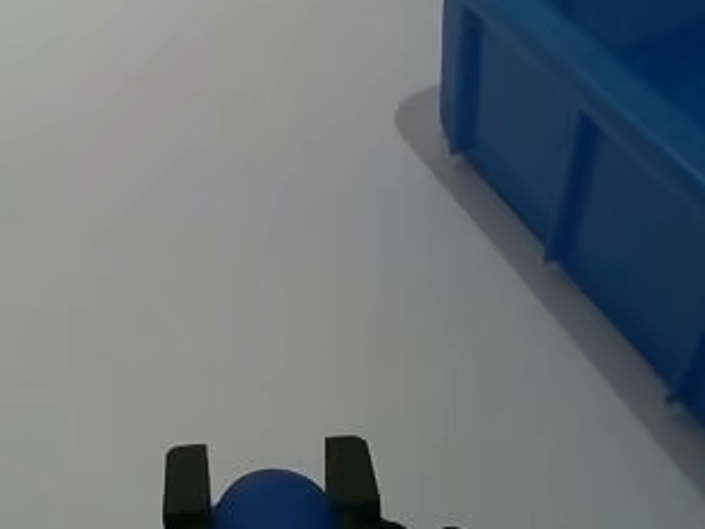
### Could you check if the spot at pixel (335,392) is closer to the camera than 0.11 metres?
no

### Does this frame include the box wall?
yes

